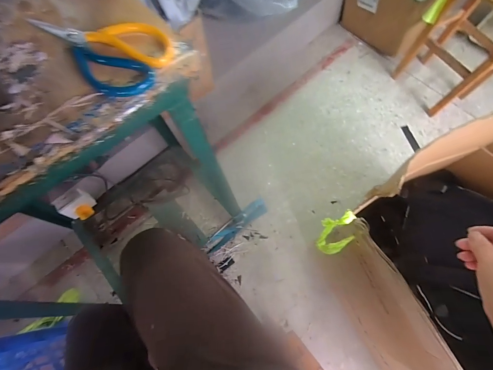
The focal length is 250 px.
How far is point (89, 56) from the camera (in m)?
0.290
